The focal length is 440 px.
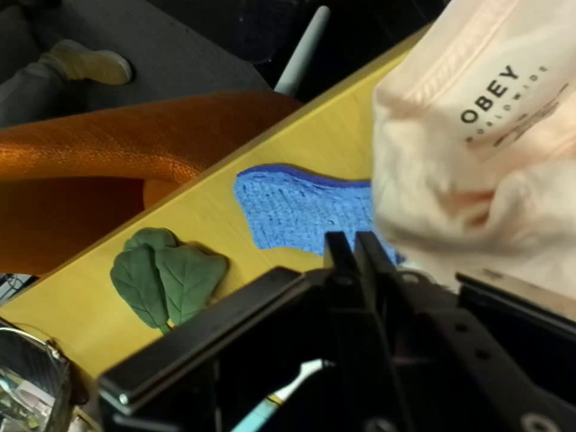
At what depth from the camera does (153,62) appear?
4.418 feet

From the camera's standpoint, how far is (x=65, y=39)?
1.424 metres

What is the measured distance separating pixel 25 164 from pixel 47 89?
106.6 centimetres

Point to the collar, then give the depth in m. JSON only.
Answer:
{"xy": [408, 102], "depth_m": 0.198}

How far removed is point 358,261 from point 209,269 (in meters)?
0.264

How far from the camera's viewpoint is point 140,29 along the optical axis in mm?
1287

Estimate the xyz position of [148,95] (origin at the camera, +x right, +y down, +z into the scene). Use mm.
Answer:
(-459, -396, 1438)

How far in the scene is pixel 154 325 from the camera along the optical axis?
42.9 cm

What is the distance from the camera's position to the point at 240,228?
14.53 inches

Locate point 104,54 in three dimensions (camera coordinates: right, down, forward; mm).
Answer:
(-577, -509, 1372)

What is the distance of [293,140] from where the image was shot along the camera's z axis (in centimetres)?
28.8

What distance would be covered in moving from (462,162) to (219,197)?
0.681ft

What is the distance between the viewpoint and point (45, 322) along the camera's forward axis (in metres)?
0.745

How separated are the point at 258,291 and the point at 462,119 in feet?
0.423

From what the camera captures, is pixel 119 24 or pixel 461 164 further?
pixel 119 24

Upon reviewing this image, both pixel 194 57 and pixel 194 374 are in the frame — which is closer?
pixel 194 374

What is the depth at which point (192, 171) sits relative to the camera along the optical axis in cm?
48.6

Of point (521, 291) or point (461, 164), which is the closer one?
point (521, 291)
